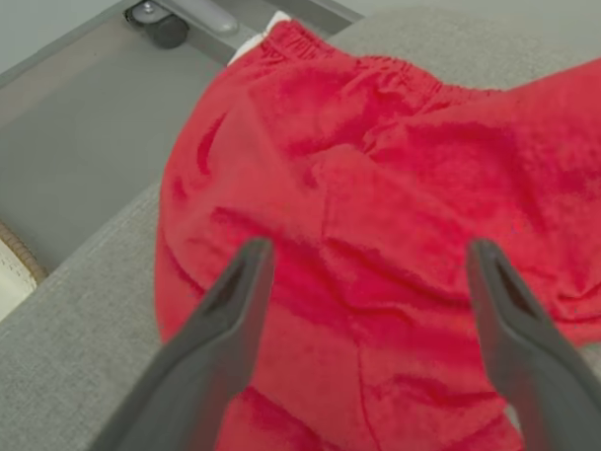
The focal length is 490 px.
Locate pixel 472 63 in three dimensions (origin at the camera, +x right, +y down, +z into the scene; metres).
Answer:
(0.095, -0.090, 0.257)

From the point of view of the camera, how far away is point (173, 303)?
0.18 m

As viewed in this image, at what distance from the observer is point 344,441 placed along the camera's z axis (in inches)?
4.94

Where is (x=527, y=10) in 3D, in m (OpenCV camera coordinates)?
(0.270, -0.258, 0.544)

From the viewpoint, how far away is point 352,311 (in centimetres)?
14.2

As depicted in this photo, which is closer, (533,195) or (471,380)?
(471,380)

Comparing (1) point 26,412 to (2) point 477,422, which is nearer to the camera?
(2) point 477,422

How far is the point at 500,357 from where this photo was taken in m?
0.08

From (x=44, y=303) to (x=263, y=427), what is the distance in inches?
4.42

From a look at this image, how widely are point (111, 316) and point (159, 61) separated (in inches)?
24.41

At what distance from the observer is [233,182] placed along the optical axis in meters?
0.17

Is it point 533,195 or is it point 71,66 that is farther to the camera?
point 71,66

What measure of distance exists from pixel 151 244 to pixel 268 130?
0.07 metres

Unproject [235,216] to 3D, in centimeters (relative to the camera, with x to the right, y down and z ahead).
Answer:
(-2.1, -0.3, 16.2)

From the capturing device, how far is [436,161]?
17.0 centimetres

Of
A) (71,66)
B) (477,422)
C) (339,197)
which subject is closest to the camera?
(477,422)

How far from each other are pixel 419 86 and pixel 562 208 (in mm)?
79

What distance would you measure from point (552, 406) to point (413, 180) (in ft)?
0.36

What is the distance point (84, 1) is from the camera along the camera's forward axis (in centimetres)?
64.2

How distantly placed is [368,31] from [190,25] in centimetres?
54.8

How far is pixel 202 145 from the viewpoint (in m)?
0.21

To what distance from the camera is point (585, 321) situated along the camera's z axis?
0.488 feet

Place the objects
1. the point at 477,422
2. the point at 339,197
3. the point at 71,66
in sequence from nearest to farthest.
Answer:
1. the point at 477,422
2. the point at 339,197
3. the point at 71,66
